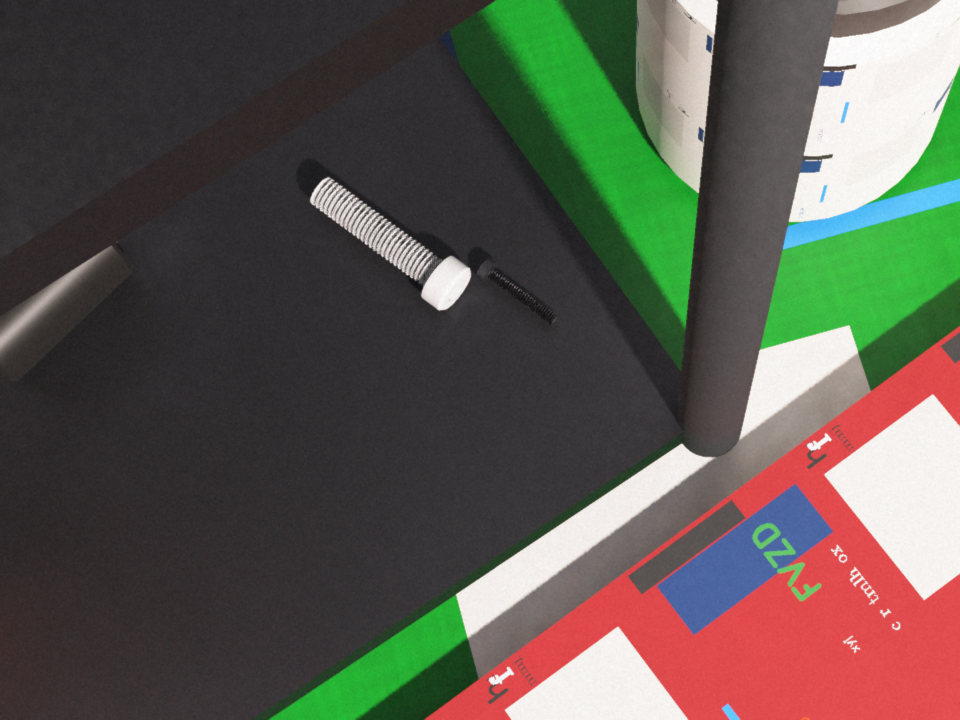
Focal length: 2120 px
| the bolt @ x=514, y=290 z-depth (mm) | 507 |
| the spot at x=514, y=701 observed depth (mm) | 487 |
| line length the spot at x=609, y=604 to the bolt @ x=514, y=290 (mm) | 78 |
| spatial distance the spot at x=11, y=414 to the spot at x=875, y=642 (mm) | 211 |
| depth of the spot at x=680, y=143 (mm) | 502 |
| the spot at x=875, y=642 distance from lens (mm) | 485 |
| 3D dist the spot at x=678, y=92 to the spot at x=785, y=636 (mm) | 126 |
